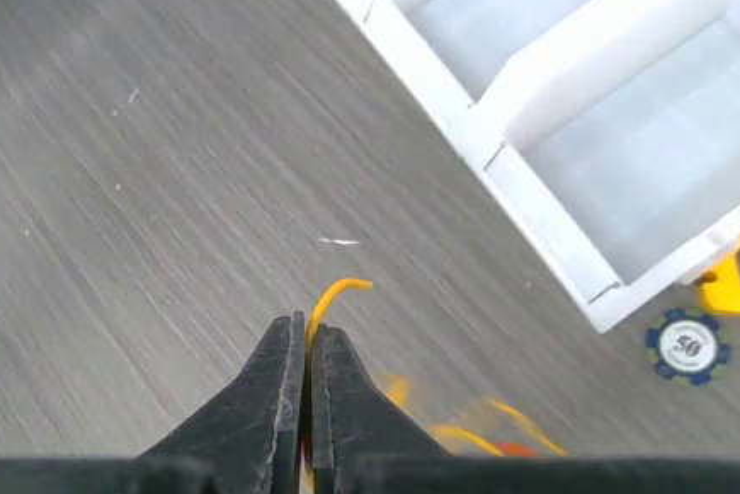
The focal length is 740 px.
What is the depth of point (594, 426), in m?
0.384
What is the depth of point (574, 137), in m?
0.425
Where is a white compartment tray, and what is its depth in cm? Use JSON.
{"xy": [655, 68], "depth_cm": 42.2}
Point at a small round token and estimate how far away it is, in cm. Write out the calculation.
Pixel: (691, 353)
Edges: (647, 346), (730, 346)
Span in pixels = 730 - 647 = 83 px
True span ≈ 4.1 cm
Depth = focal length · true span / span in pixels = 740 · 4.1 / 83 = 36.6 cm
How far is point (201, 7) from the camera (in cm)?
51.9
